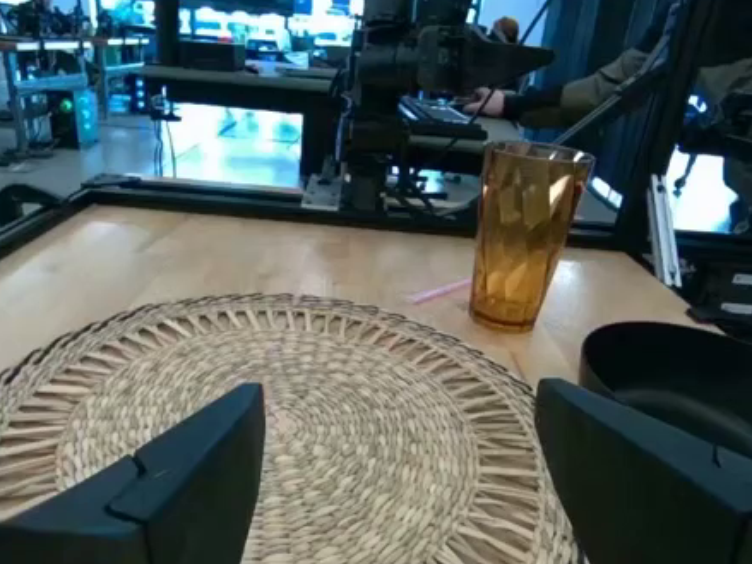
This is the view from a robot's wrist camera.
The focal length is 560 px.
Query: Estimate how far from the lens the placemat at (411, 516) is. [centimetres]
Result: roughly 29.0cm
Query: what in-plane offset gets the end effector aligned with the placemat at (411, 516) in the wrist cam view
[centimetres]
Result: 2.4cm right; 14.9cm down
